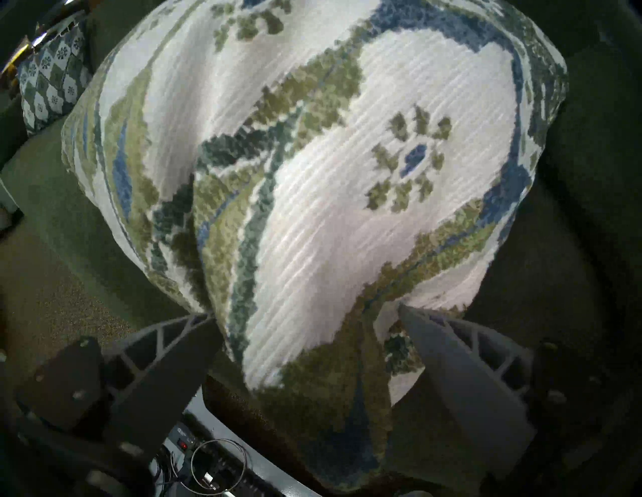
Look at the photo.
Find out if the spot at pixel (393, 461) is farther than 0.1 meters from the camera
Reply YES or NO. YES
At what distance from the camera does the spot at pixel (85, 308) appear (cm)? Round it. 85 centimeters
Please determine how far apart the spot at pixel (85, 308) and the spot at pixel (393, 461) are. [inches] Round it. 49 inches
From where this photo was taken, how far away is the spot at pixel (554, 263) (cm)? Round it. 19 centimeters
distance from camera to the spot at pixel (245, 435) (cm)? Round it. 57 centimeters
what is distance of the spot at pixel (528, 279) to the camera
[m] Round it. 0.19 meters
